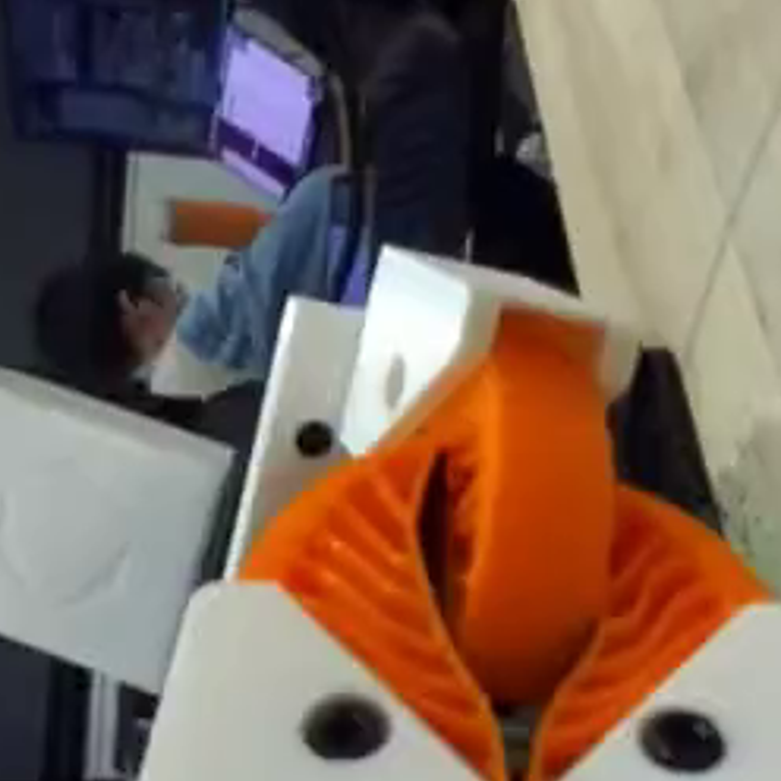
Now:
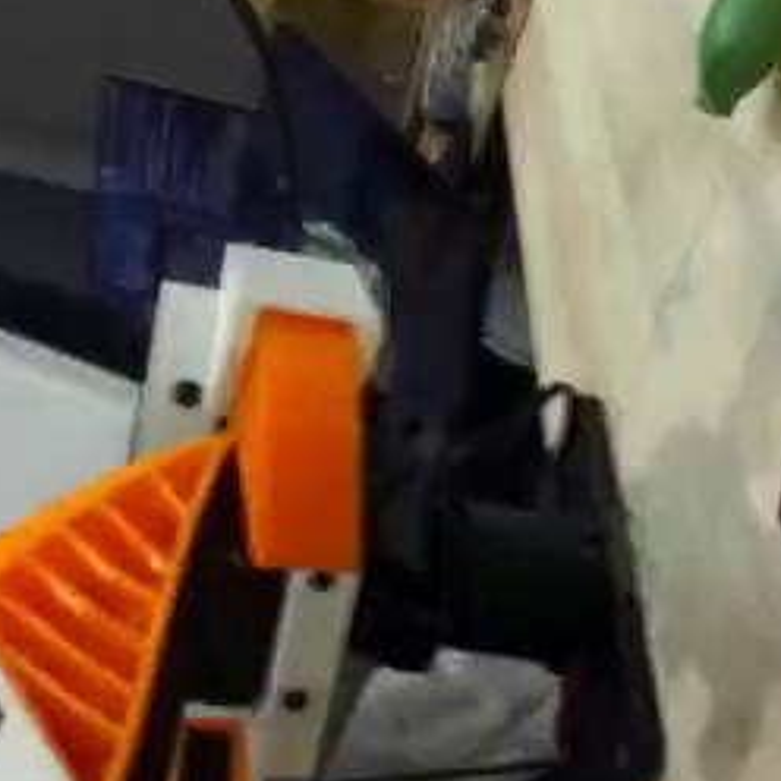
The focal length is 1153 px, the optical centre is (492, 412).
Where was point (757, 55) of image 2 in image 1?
out of view
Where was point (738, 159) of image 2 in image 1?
out of view
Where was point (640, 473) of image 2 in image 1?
[741, 470]
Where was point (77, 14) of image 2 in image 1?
out of view
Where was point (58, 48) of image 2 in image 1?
out of view
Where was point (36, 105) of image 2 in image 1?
out of view
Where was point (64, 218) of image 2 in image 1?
out of view
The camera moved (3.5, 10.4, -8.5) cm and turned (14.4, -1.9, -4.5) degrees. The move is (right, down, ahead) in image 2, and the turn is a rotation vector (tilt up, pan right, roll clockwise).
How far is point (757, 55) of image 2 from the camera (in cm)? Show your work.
Match in image 1: out of view, so can't triangulate
Estimated depth ≈ 39.7 cm
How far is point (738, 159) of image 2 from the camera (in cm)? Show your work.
Match in image 1: out of view, so can't triangulate
Estimated depth ≈ 43.9 cm
